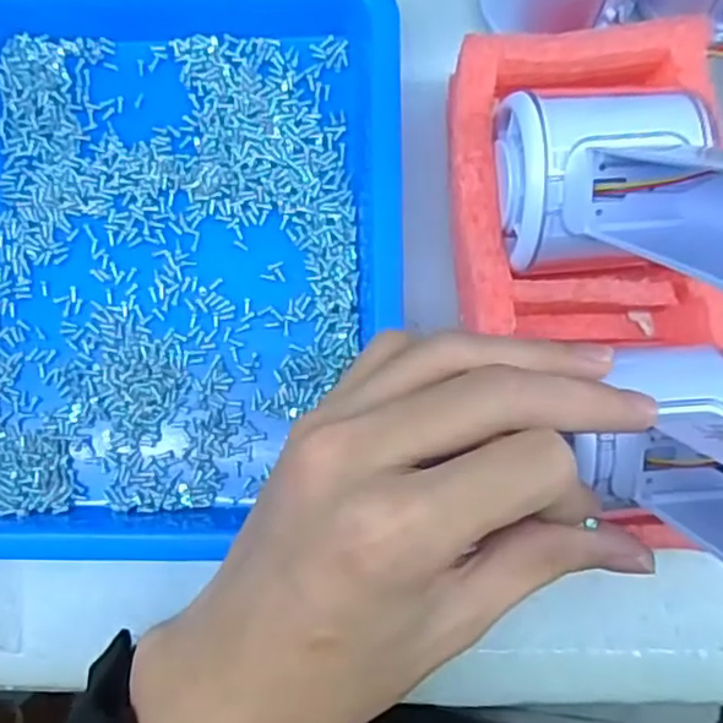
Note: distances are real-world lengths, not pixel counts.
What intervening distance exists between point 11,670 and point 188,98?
237mm

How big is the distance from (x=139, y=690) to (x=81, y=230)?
0.18m

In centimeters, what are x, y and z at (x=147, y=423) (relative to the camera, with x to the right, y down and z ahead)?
(-8.4, 2.4, 28.9)

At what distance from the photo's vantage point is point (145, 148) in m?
0.30

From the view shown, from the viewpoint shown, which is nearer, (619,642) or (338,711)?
(338,711)

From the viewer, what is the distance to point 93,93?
0.995 feet

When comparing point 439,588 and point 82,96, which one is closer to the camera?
point 439,588

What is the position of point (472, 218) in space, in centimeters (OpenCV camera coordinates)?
(3.6, -4.7, 26.1)

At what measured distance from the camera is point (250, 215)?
0.985 ft

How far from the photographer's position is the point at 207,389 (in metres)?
0.29

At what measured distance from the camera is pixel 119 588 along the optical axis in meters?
0.30

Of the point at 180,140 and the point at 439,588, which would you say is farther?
the point at 180,140

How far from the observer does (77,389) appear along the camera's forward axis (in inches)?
11.34

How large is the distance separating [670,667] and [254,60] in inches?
11.15

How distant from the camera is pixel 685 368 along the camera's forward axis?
25.2cm

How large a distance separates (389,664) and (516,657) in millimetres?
113

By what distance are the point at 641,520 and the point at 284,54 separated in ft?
0.72

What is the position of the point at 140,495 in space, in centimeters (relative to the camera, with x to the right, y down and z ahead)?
(-8.6, 5.2, 28.5)

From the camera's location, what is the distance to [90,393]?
11.34 inches

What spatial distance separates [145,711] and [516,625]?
0.472 ft

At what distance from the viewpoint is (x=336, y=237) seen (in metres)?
0.30
